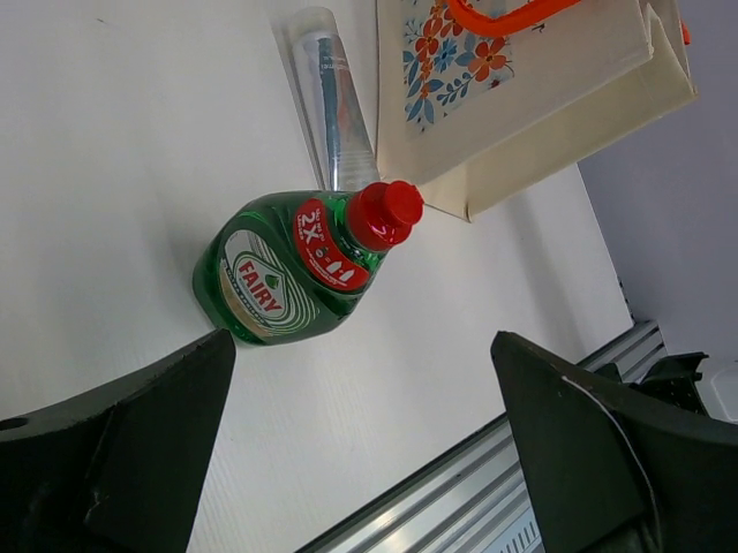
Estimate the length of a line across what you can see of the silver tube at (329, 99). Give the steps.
Actual size ≈ 5.3 cm
Opposite edges: (303, 107), (355, 92)
Size in the image = sqrt((355 - 303)^2 + (107 - 92)^2) = 54 px
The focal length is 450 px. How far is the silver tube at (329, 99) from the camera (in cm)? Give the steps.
Depth = focal length * actual size / size in the image = 450 * 5.3 / 54 = 44.2 cm
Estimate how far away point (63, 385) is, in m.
0.271
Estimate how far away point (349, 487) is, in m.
0.369
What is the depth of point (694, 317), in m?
0.756
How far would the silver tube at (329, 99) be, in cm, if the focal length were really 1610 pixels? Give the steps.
Depth = focal length * actual size / size in the image = 1610 * 5.3 / 54 = 158.0 cm
